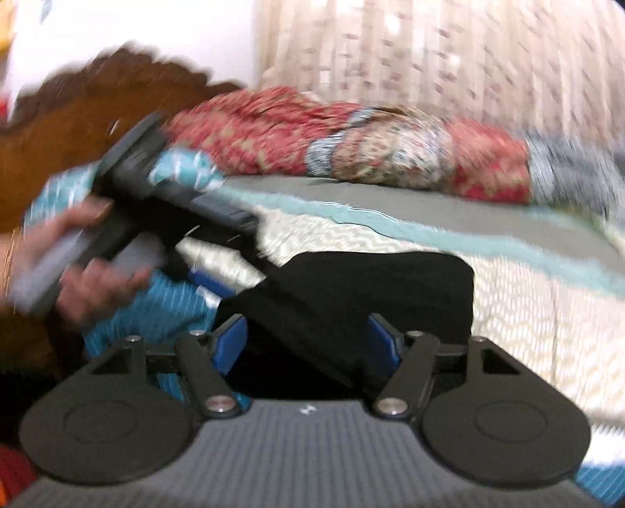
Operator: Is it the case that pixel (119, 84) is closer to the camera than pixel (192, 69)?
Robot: yes
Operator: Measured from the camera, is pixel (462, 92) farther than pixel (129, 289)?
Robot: yes
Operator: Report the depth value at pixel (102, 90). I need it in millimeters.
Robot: around 747 millimeters
